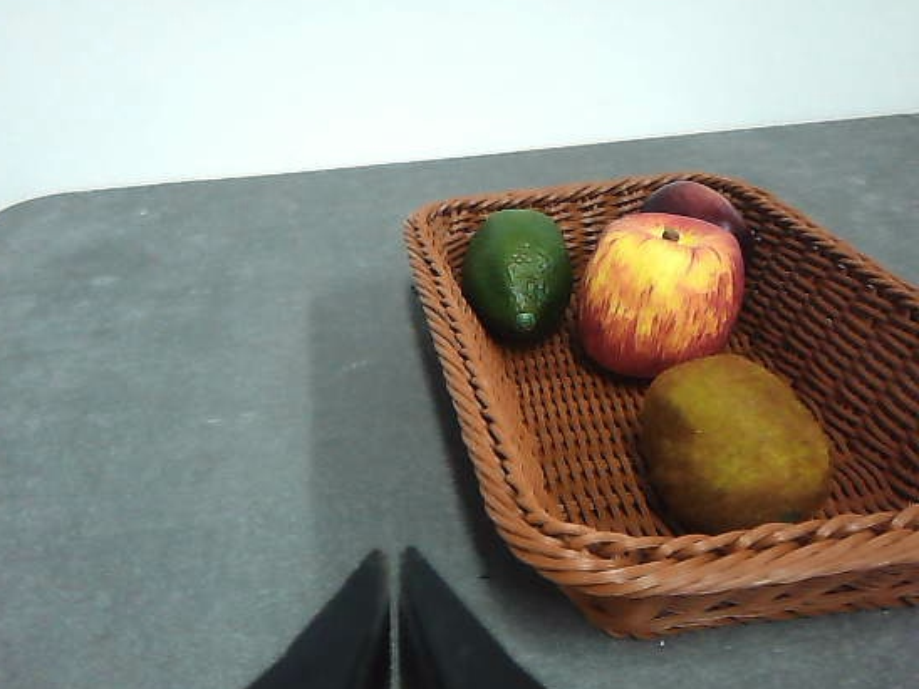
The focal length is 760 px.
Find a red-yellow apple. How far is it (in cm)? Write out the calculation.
Pixel: (663, 277)
Opposite edges: (650, 376), (670, 215)
Span in the image = sqrt((670 - 650)**2 + (376 - 215)**2) = 162 px
Physical span ~ 7.3 cm
Depth = focal length * physical span / span in the image = 760 * 7.3 / 162 = 34.2 cm
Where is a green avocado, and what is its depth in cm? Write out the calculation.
Pixel: (519, 269)
Opposite edges: (462, 275), (571, 275)
Span in the image = 571 - 462 = 109 px
Physical span ~ 5.4 cm
Depth = focal length * physical span / span in the image = 760 * 5.4 / 109 = 37.7 cm
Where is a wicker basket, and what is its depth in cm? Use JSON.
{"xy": [830, 321], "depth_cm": 33.7}
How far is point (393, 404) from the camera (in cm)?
37.4
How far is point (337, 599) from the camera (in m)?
0.103
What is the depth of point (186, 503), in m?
0.321
